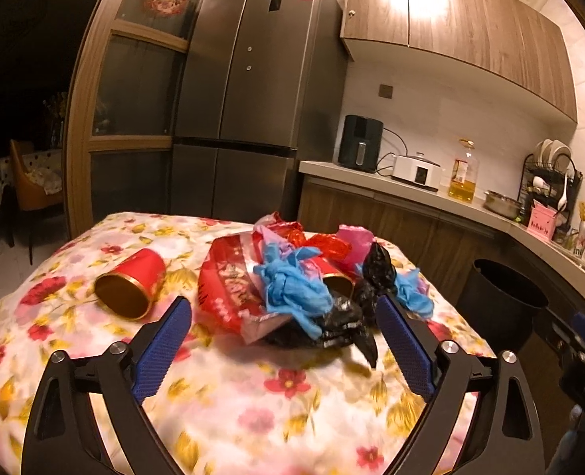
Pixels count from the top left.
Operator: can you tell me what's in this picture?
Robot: two gripper fingers reach toward a pile of crumpled red, blue and black plastic on a flowery table, with a kitchen behind it.
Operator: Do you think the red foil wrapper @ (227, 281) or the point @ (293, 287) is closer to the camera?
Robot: Looks like the point @ (293, 287).
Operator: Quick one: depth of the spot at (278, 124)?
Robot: I'd estimate 35.0 inches.
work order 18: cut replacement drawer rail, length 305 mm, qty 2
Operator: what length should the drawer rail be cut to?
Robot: 305 mm
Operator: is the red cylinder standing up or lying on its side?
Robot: it's lying on its side.
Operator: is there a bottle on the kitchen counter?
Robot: yes, there is
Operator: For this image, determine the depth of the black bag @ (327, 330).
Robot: It's roughly 9.1 inches from the lens.
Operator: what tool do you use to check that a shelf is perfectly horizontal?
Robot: a spirit level
